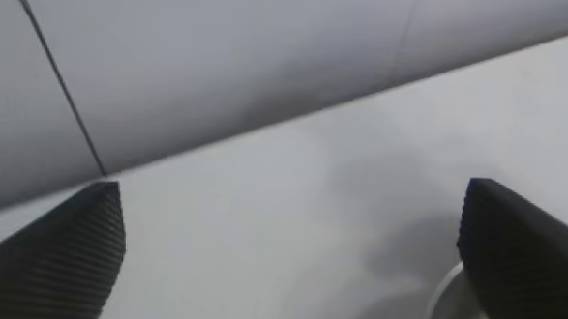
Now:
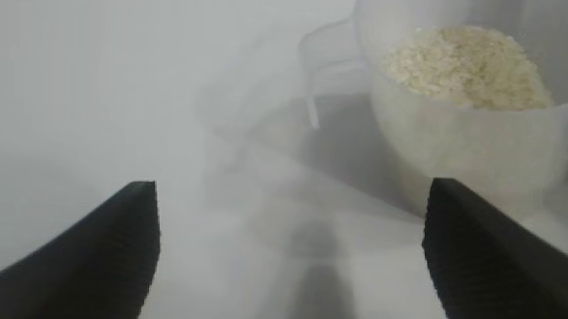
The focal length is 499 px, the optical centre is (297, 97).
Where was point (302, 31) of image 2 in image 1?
out of view
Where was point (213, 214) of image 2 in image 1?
out of view
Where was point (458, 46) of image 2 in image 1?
out of view
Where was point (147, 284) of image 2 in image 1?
on the gripper
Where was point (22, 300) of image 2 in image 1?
on the gripper
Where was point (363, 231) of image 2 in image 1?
out of view
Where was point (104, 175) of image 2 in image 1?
out of view
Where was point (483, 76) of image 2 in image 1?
out of view
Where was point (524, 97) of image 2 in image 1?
out of view
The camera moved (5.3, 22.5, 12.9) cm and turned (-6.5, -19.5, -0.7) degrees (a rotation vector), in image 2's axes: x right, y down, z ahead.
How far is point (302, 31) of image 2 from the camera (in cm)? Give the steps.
Match in image 1: out of view, so can't triangulate
Estimated depth ≈ 25.8 cm
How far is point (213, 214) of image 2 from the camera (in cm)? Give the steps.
Match in image 1: out of view, so can't triangulate
Estimated depth ≈ 19.8 cm
